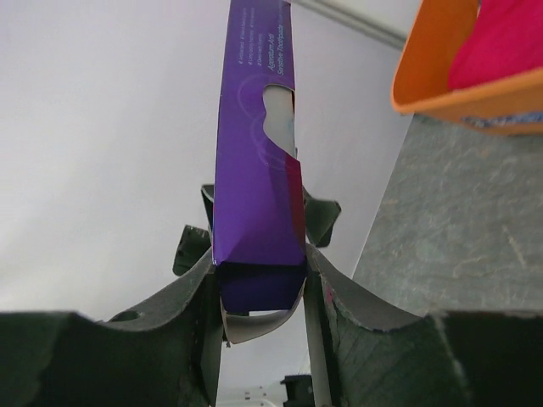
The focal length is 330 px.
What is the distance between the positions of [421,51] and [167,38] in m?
0.54

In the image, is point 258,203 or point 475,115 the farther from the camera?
point 475,115

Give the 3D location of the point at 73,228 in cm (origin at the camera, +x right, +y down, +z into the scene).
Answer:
(-46.6, 5.7, 77.9)

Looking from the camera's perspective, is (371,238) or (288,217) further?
(371,238)

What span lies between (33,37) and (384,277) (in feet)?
2.95

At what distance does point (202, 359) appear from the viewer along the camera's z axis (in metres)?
0.08

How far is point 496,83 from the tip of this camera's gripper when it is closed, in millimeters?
285

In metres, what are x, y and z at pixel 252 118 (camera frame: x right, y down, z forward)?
(-0.008, -0.039, 0.149)

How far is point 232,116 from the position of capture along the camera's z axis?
0.15 m

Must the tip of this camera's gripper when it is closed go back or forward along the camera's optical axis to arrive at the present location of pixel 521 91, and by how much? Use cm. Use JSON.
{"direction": "forward", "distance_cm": 14.5}

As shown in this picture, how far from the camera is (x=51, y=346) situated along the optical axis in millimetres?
32

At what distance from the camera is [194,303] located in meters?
0.08

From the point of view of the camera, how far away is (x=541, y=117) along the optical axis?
1.139ft

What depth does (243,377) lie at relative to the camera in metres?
0.89

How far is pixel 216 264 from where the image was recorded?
113 millimetres

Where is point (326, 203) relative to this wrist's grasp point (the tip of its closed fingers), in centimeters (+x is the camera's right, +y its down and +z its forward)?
(6.3, -2.2, 21.2)

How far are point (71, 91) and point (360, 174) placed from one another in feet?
2.30

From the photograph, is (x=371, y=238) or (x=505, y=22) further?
(x=371, y=238)

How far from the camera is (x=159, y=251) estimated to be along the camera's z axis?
2.672ft

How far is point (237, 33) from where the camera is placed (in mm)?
180

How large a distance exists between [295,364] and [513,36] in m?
0.85

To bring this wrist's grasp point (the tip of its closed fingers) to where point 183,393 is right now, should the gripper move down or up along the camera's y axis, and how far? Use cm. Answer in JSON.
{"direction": "down", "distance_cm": 1.9}

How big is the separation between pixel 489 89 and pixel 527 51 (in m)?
0.09

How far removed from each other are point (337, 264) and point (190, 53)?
2.057 feet

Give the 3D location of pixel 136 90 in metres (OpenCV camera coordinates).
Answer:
(-0.304, -0.259, 0.748)

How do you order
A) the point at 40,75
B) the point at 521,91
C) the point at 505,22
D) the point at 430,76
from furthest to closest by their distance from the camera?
the point at 40,75, the point at 430,76, the point at 505,22, the point at 521,91

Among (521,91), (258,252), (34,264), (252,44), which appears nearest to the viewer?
(258,252)
